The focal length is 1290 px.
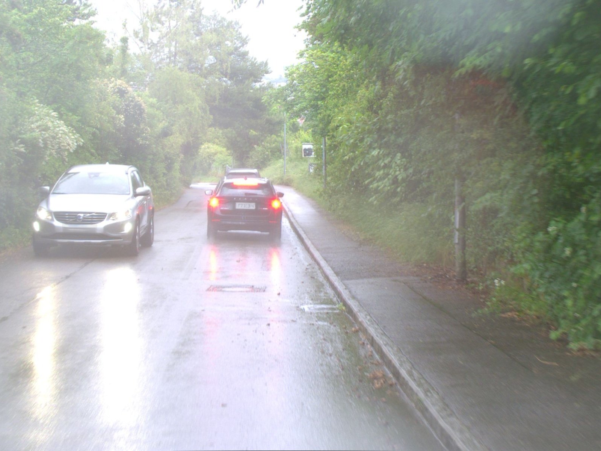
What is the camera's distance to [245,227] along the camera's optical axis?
29062 mm

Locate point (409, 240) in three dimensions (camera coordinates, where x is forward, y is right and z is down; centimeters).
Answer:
(2284, 193, 27)

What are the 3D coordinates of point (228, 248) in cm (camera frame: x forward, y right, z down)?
(2910, -162, 52)

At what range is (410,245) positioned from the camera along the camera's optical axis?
22.8 m

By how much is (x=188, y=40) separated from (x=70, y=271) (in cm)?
4012

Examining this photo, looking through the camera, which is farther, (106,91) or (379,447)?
(106,91)

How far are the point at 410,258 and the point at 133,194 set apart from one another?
6.13 m

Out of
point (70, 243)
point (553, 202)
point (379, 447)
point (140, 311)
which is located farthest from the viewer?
point (70, 243)

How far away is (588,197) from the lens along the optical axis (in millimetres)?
11194

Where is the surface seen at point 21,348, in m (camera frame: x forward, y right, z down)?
(11.73, -2.55, 1.12)

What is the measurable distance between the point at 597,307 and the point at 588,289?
24 cm

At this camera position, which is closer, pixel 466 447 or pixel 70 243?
pixel 466 447

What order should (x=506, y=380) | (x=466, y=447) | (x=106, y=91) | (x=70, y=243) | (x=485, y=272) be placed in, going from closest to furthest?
(x=466, y=447) < (x=506, y=380) < (x=485, y=272) < (x=70, y=243) < (x=106, y=91)

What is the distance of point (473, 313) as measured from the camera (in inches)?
552

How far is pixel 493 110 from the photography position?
14593 millimetres

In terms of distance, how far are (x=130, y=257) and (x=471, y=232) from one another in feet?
29.1

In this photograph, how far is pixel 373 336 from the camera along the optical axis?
12699 millimetres

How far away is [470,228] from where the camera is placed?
16.7 metres

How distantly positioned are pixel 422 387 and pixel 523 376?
858mm

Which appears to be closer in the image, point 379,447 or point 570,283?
point 379,447

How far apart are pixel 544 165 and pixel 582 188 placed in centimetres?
48

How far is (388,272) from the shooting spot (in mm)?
19904

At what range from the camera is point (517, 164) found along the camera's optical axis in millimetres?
12837
